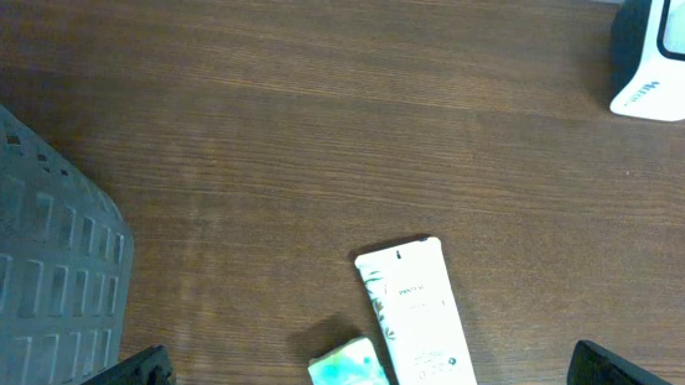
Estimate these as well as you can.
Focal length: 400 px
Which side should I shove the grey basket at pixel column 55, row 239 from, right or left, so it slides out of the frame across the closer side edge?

Right

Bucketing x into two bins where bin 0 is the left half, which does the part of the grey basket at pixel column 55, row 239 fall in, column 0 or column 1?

Column 0

